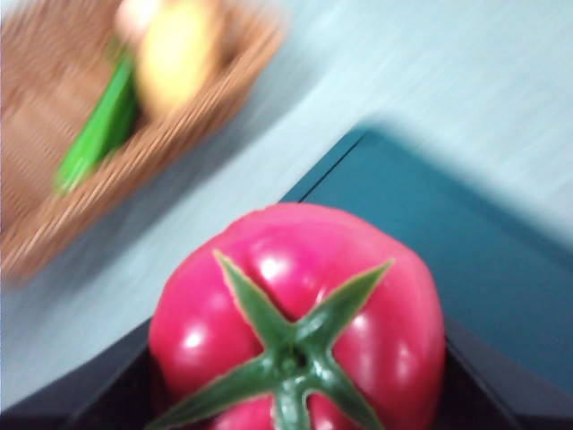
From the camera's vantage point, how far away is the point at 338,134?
336mm

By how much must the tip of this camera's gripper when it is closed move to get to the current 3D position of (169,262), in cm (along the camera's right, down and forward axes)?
(-9.0, 0.6, 16.9)

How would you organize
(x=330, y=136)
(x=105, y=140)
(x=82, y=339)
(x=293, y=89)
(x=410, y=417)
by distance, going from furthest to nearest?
(x=293, y=89) → (x=330, y=136) → (x=105, y=140) → (x=82, y=339) → (x=410, y=417)

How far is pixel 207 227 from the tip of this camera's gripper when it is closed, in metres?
0.193

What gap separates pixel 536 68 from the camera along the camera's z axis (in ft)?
1.174

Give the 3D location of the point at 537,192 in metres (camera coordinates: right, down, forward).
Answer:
(0.183, -0.016, 0.304)

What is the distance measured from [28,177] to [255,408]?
323mm

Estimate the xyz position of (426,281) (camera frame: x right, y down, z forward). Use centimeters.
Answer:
(2.9, 1.5, 8.9)

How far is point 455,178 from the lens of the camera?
309mm

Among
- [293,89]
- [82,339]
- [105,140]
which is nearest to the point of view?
[82,339]

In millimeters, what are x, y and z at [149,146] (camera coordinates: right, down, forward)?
(-92, -43, 259)

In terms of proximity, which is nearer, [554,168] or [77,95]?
[554,168]

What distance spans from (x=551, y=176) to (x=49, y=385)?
34.3cm

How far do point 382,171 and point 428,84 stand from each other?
0.334 ft

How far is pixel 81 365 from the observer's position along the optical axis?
81 mm

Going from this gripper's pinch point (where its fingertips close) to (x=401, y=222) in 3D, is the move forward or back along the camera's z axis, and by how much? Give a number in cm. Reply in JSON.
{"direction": "forward", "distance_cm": 17.2}

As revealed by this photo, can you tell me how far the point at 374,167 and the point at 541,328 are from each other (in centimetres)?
15.5

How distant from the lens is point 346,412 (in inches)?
2.80

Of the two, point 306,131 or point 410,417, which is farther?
point 306,131

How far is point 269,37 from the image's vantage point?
0.291 meters

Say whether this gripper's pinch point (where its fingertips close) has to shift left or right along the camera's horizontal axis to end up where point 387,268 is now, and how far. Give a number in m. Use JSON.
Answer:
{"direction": "right", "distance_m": 0.018}

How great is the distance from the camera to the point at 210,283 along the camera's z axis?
8.2 cm

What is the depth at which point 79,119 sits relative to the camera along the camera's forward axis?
34.2 cm

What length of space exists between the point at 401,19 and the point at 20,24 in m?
0.332

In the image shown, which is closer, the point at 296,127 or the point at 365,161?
the point at 365,161

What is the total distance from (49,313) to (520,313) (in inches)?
12.37

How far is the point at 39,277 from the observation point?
0.290 metres
